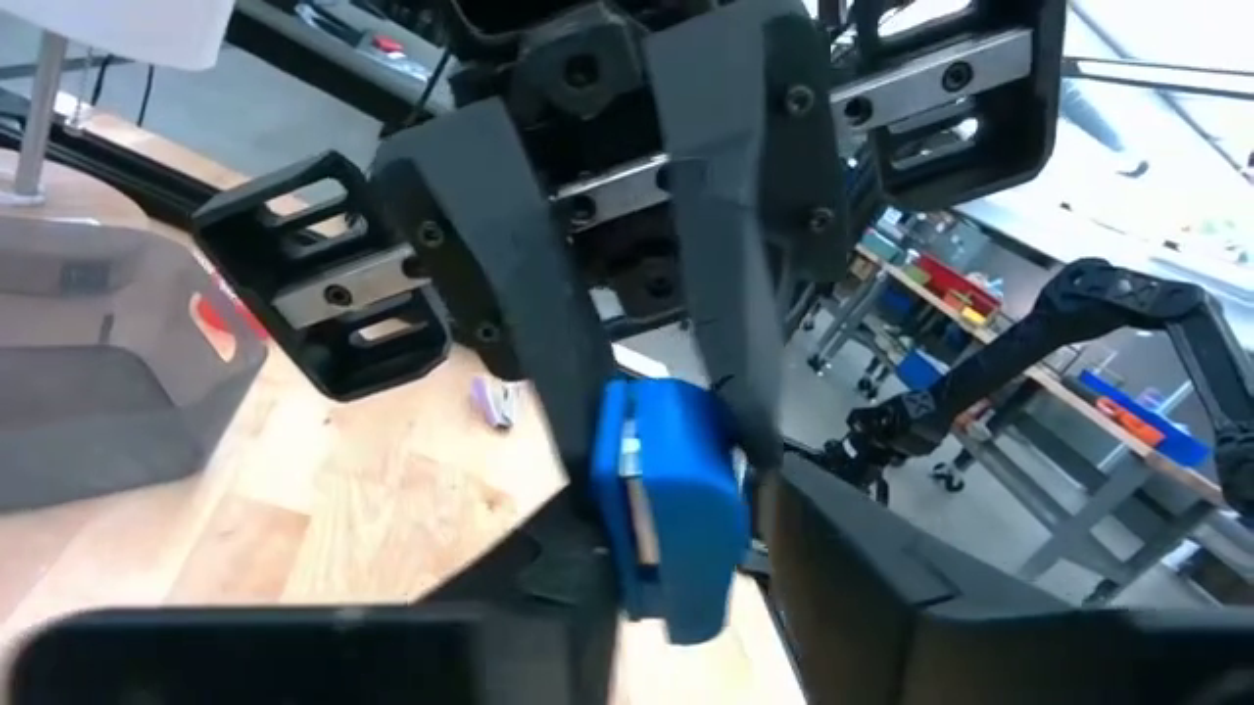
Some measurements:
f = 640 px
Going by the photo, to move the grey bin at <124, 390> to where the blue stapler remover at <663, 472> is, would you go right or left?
right
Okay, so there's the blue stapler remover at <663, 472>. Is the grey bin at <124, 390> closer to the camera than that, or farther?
farther
